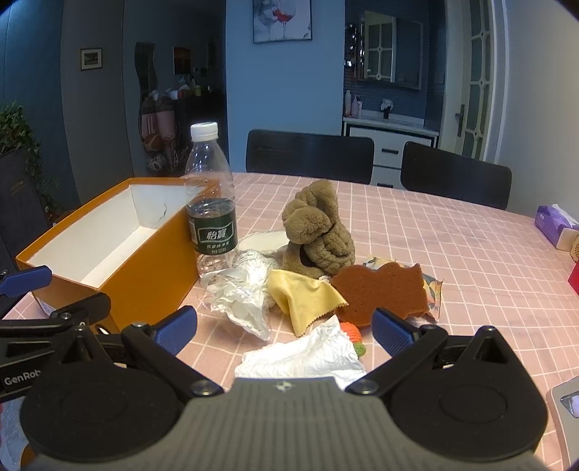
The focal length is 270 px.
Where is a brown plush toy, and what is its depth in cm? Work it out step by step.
Location: (320, 247)
Endpoints: (296, 194), (325, 274)
Size in pixels = √((325 - 296)² + (274 - 194)²) = 85 px
Physical size ≈ 11.0 cm
Distance = focal length × physical size / size in pixels = 270 × 11.0 / 85 = 34.9 cm
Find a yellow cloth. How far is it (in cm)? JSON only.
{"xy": [304, 298], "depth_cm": 32.2}
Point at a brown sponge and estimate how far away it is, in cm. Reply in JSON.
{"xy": [393, 287], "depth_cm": 30.7}
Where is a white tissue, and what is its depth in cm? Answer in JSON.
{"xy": [324, 352], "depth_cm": 23.9}
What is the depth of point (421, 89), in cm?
199.2
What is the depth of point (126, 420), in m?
0.04
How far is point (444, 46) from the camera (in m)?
1.40
